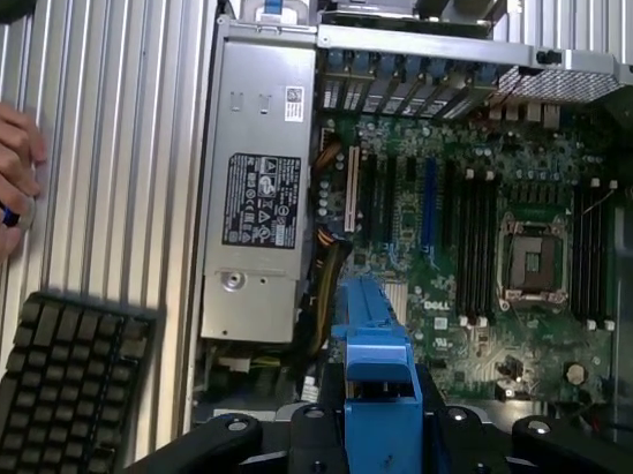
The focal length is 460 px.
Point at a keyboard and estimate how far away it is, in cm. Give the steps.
Location: (70, 381)
Edge pixels: (3, 374), (128, 410)
Apparent span = sqrt((128 - 3)**2 + (410 - 374)**2) = 130 px
Real span ~ 12.2 cm
Distance from the camera = focal length * real span / apparent span = 460 * 12.2 / 130 = 43.2 cm
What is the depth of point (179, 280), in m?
0.470
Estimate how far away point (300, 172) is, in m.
0.319
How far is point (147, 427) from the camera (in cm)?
45.7
